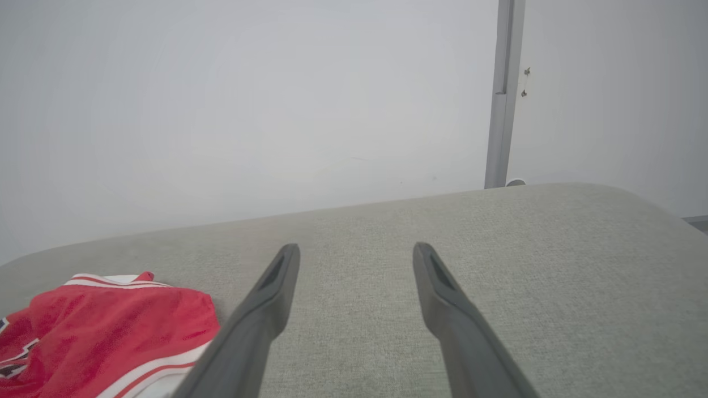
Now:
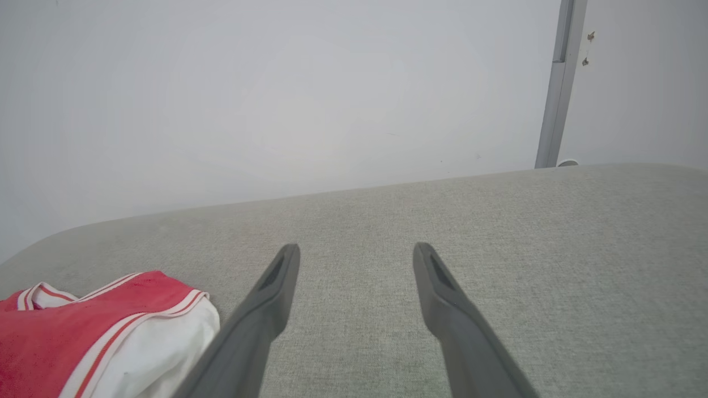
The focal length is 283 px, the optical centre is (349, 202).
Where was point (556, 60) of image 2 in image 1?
[498, 92]
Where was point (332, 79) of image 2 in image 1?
[298, 108]
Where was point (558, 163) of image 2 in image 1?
[507, 183]
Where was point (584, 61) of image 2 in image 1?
[523, 93]
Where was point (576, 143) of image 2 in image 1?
[521, 164]
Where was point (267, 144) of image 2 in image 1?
[237, 167]
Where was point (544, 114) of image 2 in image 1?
[489, 140]
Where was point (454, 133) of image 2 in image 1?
[411, 156]
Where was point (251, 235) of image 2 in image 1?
[218, 256]
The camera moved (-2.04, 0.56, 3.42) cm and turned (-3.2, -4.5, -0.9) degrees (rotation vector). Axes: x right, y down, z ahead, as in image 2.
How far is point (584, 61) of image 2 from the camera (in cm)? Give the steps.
Same point in image 1: (523, 93)
Lens distortion: too large to triangulate
Estimated depth ≈ 49.0 cm
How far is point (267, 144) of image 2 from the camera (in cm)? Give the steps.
Same point in image 1: (237, 167)
Lens distortion: small
Corrected for the turn = (237, 167) rotated by (3.2, 4.5, 0.9) degrees = (262, 150)
Disparity in y = 150 - 144 = 6 px, too small to triangulate
Estimated depth ≈ 56.0 cm
